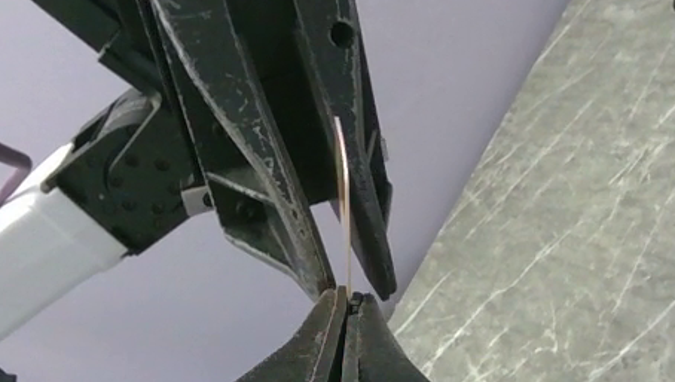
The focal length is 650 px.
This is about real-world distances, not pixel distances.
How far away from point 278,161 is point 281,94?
35mm

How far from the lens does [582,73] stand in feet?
2.013

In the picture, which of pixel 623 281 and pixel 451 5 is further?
pixel 451 5

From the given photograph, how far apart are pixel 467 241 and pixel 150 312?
0.357 m

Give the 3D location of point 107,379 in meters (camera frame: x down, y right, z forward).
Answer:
(0.214, -0.258, 0.732)

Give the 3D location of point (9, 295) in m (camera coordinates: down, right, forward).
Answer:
(0.055, -0.172, 0.346)

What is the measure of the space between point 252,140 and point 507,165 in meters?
0.513

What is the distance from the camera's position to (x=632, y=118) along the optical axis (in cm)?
52.2

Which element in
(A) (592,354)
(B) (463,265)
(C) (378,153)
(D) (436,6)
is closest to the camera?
(C) (378,153)

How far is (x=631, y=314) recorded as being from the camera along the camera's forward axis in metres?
0.434

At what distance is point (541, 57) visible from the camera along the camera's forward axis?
2.269 ft

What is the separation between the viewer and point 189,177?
0.307 meters

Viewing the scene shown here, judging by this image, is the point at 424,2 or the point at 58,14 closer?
the point at 58,14

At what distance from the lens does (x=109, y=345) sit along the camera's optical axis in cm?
72.2

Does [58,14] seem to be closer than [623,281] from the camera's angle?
Yes

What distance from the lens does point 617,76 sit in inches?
22.11

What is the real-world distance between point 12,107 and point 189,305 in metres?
0.271

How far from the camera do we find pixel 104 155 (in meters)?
0.309

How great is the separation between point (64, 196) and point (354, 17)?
187 mm

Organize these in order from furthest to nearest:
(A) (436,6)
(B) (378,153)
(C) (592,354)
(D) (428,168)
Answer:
1. (D) (428,168)
2. (A) (436,6)
3. (C) (592,354)
4. (B) (378,153)

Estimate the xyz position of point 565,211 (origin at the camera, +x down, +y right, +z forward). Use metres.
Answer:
(0.018, 0.197, 0.546)

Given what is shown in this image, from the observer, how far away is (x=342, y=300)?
13.2 cm

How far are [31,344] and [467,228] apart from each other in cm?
48.2
